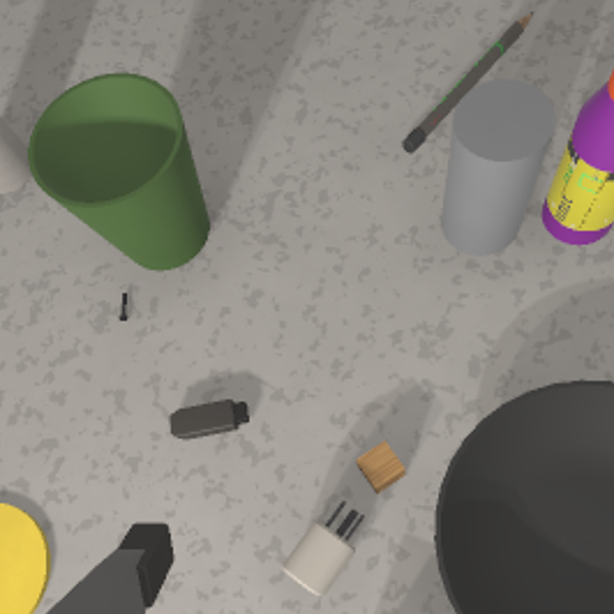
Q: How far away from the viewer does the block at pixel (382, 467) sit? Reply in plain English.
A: 11.6 in.
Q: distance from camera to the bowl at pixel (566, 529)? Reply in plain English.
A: Depth: 10.9 in.
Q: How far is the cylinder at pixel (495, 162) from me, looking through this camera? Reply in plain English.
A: That's 11.8 in.
